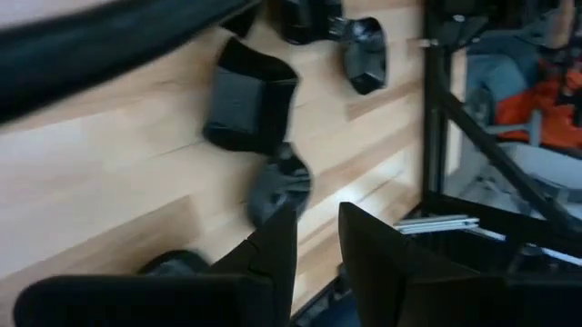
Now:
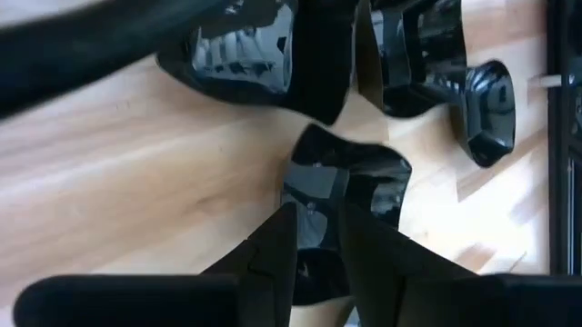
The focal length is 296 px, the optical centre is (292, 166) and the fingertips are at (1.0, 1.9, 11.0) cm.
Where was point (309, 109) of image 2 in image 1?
[229, 27]
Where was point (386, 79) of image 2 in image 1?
[290, 18]
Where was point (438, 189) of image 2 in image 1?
[329, 108]
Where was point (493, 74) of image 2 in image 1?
[372, 29]
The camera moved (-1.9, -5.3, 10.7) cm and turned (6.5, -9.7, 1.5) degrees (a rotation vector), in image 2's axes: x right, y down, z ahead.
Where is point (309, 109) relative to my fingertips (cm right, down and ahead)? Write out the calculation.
In image 1: (229, 27)
Lens distortion: small
Without the rotation = (229, 27) rotated by (-6.5, 9.7, -1.5) degrees = (279, 70)
Disparity in y = 70 − 109 = -39 px
Pixels from centre = 70 − 166 = -96 px
Depth = (focal length × move down − pixels from centre × move ahead) ÷ disparity = (296 × (-5.3) − (-96) × 10.7) ÷ (-39) = (-1568.8 − (-1027.2)) ÷ (-39) = -541.6 ÷ (-39) = 13.9 cm
Right of the camera = (x − centre x) × depth ÷ focal length = (309 − 292) × 13.9 ÷ 296 = 0.8 cm
Down from the camera = (y − centre y) × depth ÷ focal length = (109 − 166) × 13.9 ÷ 296 = -2.7 cm
From the fingertips = (right, down, depth) − fingertips = (0.8, -2.7, 13.9) − (1.0, 1.9, 11.0) = (-0.2, -4.6, 2.9) cm
If I closed now, would that point be between the fingertips? no
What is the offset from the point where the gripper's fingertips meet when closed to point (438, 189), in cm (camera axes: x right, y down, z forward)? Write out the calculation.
In image 1: (329, 108)
Lens distortion: small
Without the rotation = (329, 108) rotated by (-6.5, 9.7, -1.5) degrees = (379, 139)
Disparity in x = 379 − 438 = -59 px
Pixels from centre = 379 − 292 = 87 px
Depth = (focal length × move right − pixels from centre × move ahead) ÷ disparity = (296 × (-1.9) − 87 × 10.7) ÷ (-59) = (-562.4 − 930.9) ÷ (-59) = -1493.3 ÷ (-59) = 25.3 cm
Right of the camera = (x − centre x) × depth ÷ focal length = (438 − 292) × 25.3 ÷ 296 = 12.5 cm
Down from the camera = (y − centre y) × depth ÷ focal length = (189 − 166) × 25.3 ÷ 296 = 2.0 cm
From the fingertips = (right, down, depth) − fingertips = (12.5, 2.0, 25.3) − (1.0, 1.9, 11.0) = (11.5, 0.1, 14.3) cm
If I closed now, would that point be between the fingertips? no
